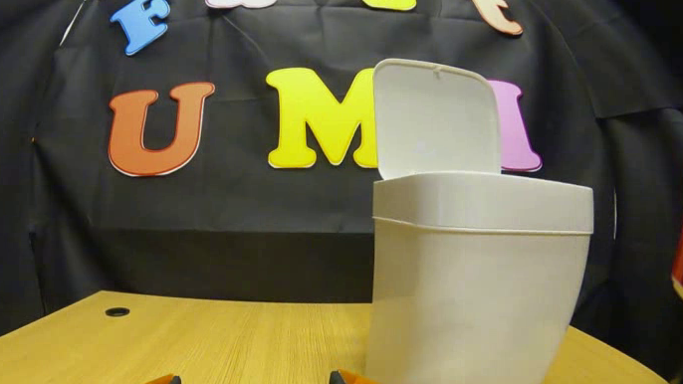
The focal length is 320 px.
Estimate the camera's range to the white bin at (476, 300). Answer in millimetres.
About 201 millimetres.
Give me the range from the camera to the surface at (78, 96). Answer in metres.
About 0.643 metres.
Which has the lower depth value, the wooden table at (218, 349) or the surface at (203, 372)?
The surface at (203, 372).
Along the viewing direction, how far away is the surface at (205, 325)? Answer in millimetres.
About 464 millimetres.
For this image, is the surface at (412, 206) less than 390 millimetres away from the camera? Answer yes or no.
Yes.
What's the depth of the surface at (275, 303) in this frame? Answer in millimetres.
About 627 millimetres.
